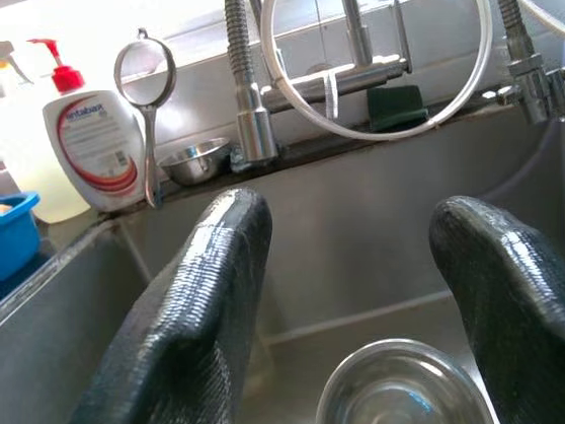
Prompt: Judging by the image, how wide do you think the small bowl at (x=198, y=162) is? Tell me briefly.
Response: The physical width of the small bowl at (x=198, y=162) comes out to 7.5 cm.

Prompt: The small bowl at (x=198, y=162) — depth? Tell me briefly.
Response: The small bowl at (x=198, y=162) lies at roughly 45.6 cm from the camera.

